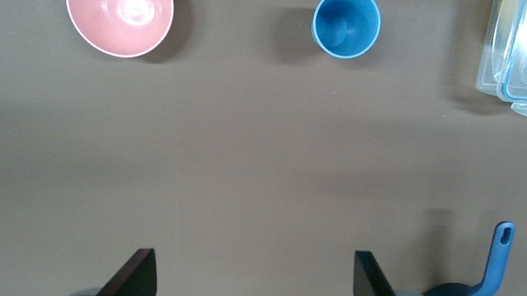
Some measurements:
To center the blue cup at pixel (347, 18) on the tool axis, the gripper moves 11.2 centimeters right and 19.2 centimeters up.
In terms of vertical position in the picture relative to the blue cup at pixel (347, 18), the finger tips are further down.
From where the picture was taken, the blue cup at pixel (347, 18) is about 49.5 centimeters away.
